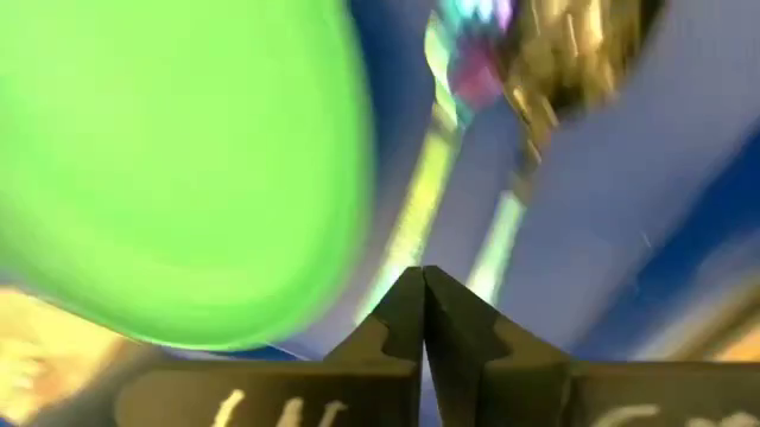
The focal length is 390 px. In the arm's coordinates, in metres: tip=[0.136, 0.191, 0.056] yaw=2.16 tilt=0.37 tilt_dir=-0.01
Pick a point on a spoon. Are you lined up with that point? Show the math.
Spoon: at (558, 59)
Where the gripper would land: (440, 173)
Gap right in the picture ≈ 0.033 m
Gap up in the picture ≈ 0.046 m
Picture right, in the arm's axes = (cos(yaw), sin(yaw)) = (cos(2.16), sin(2.16)) = (-0.556, 0.831)
Picture up, in the arm's axes = (-sin(yaw), cos(yaw)) = (-0.831, -0.556)
Move = gap right × picture right + gap up × picture up = 0.033 × (-0.556, 0.831) + 0.046 × (-0.831, -0.556) = (-0.057, 0.002) m
New position = tip + move = (0.136, 0.191) + (-0.057, 0.002) = (0.079, 0.193) m
Length of the move = √((-0.057)² + 0.002²) = 0.057 m
Lined up (within 0.02 m)? 0.057 ≥ 0.02, so no
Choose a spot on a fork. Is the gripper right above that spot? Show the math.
Fork: at (415, 214)
Where the gripper would land: (440, 173)
Gap right in the picture ≈ -0.009 m
Gap up in the picture ≈ -0.021 m
Picture right, in the arm's axes = (cos(yaw), sin(yaw)) = (cos(2.16), sin(2.16)) = (-0.556, 0.831)
Picture up, in the arm's axes = (-sin(yaw), cos(yaw)) = (-0.831, -0.556)
Move = gap right × picture right + gap up × picture up = -0.009 × (-0.556, 0.831) + (-0.021) × (-0.831, -0.556) = (0.022, 0.004) m
New position = tip + move = (0.136, 0.191) + (0.022, 0.004) = (0.158, 0.195) m
Length of the move = √(0.022² + 0.004²) = 0.022 m
Lined up (within 0.02 m)? 0.022 ≥ 0.02, so no
